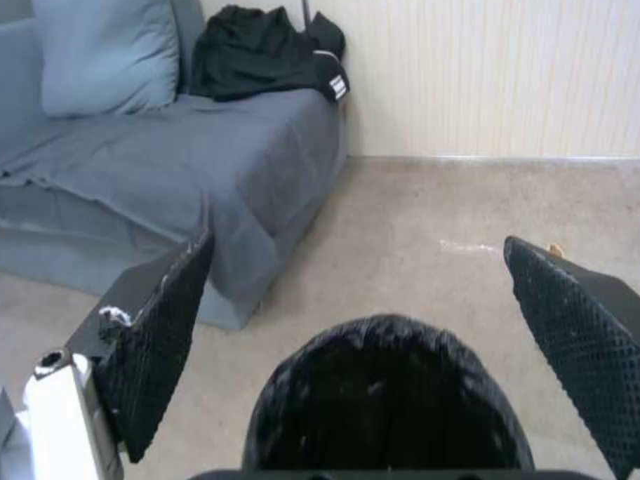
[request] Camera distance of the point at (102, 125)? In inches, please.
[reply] 42.4 in.
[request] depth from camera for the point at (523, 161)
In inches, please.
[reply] 43.6 in.
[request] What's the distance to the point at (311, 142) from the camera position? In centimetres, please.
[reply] 93.8 cm.
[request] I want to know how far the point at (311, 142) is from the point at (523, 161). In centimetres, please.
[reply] 69.8 cm.
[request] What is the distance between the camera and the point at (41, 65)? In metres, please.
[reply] 1.359 m.
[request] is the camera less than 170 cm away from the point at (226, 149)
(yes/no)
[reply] Yes.
